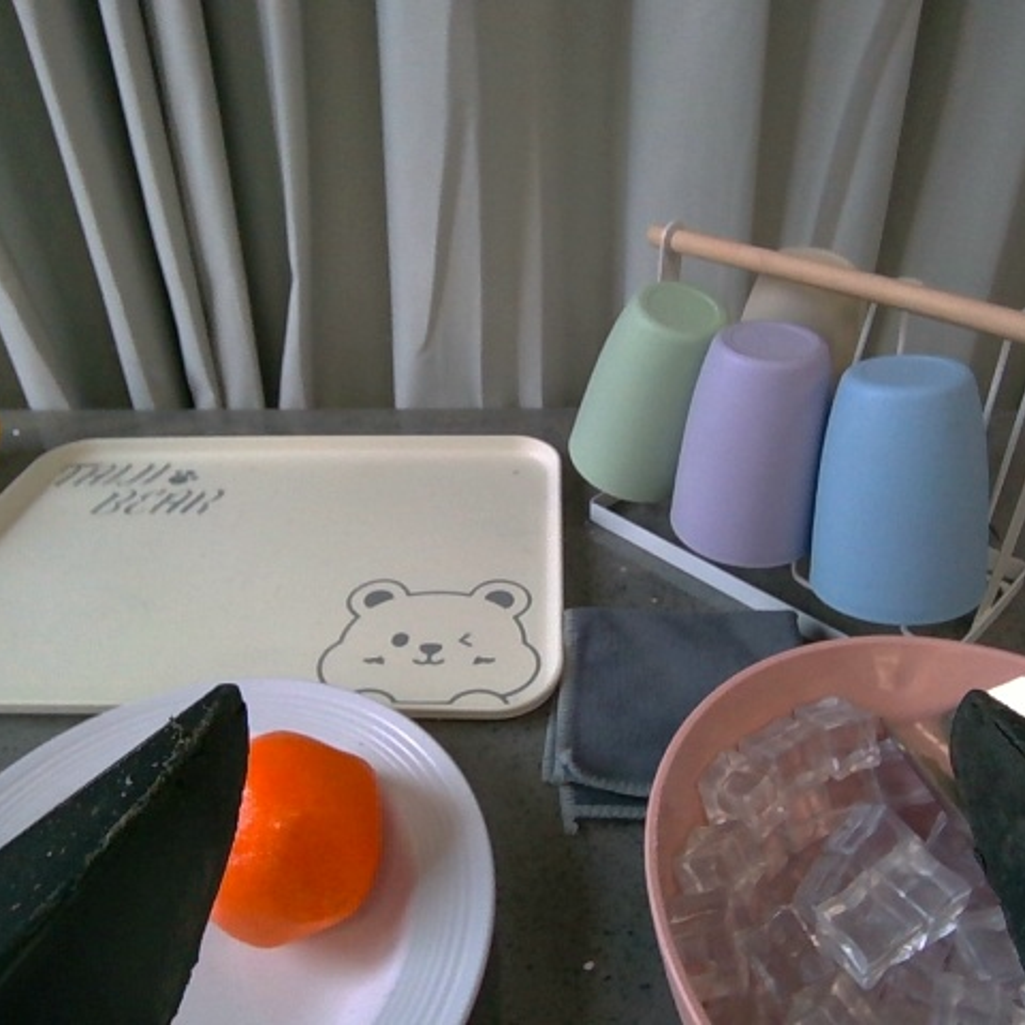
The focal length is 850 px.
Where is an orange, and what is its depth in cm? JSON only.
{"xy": [308, 827], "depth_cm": 28.4}
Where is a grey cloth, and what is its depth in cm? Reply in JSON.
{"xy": [641, 667], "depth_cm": 42.6}
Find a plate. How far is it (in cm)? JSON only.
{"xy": [404, 962], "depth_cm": 29.1}
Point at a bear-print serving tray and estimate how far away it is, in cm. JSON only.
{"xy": [385, 566], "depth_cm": 51.7}
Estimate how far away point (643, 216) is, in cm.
60.5
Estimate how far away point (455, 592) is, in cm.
49.4
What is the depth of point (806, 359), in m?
0.38
